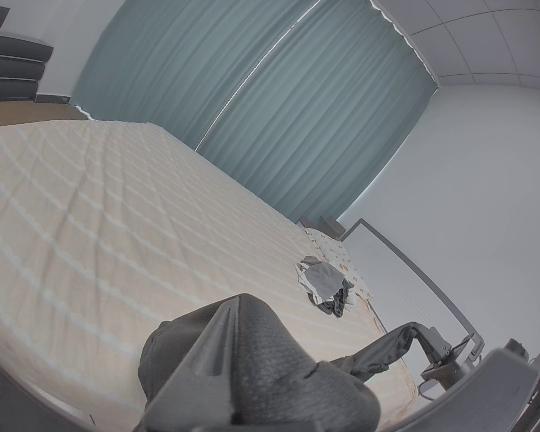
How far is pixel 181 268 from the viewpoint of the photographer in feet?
1.290

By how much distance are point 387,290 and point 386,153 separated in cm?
151.1

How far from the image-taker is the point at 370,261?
144.7 cm

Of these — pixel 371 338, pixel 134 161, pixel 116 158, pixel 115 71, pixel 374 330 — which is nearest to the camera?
pixel 116 158

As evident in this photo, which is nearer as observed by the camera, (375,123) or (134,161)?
(134,161)

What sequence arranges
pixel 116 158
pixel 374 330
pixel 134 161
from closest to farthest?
pixel 116 158
pixel 134 161
pixel 374 330

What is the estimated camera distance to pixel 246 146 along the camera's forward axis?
1669 mm

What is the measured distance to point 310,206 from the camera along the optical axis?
204.1 cm

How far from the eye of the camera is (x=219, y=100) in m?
1.448

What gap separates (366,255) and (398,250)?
286 millimetres

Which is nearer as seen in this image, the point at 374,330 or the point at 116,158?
the point at 116,158

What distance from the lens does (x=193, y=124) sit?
1.501 m

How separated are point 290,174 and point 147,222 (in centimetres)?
159.1

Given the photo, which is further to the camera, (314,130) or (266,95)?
(314,130)

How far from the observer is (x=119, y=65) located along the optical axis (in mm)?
1090

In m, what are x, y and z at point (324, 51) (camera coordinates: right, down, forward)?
(0.580, -1.546, 1.358)

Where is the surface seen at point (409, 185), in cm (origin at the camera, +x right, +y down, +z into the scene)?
(133.0, -26.9, 152.5)

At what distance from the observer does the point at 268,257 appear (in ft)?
2.541

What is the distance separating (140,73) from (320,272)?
7.201 feet

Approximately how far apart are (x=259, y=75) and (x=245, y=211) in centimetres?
129.6

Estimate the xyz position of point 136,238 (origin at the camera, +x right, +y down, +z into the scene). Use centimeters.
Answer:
(-30.0, 5.5, 34.8)

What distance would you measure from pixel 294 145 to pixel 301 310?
150.7 cm

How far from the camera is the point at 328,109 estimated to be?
5.290ft
